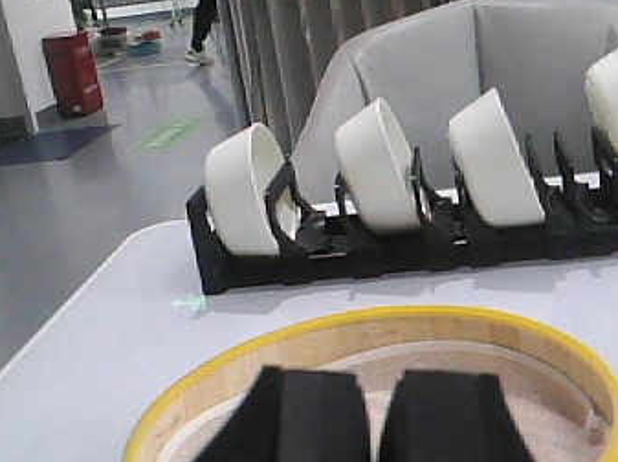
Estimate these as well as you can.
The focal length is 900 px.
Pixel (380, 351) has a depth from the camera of 497mm.
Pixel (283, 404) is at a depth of 106mm.
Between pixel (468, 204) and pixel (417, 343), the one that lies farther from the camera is pixel (468, 204).
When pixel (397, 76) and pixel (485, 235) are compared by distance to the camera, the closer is pixel (485, 235).
